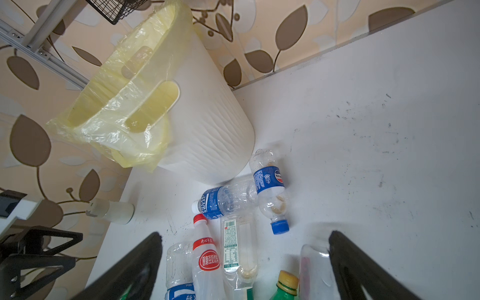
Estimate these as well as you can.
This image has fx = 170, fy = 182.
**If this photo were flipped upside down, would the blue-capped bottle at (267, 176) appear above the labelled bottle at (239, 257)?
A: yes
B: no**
B

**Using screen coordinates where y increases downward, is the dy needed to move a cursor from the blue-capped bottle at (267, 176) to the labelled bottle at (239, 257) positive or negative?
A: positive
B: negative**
A

